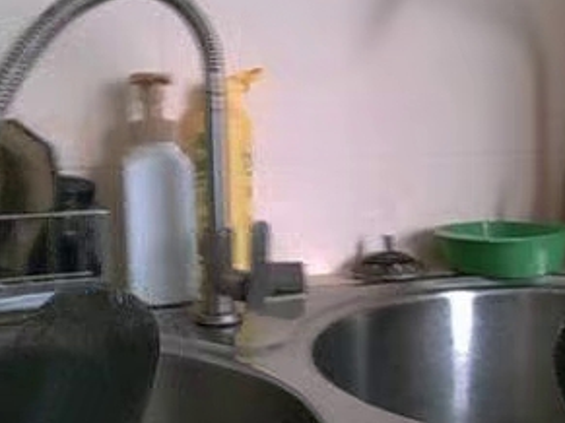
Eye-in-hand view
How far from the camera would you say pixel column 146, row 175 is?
Roughly 62.9cm.
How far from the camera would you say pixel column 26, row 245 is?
Roughly 59.3cm.
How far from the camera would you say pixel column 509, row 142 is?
Roughly 85.9cm.
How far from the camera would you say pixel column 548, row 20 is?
Roughly 86.9cm.
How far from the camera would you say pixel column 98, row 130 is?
Roughly 66.8cm.
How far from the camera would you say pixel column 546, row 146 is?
Roughly 88.2cm.
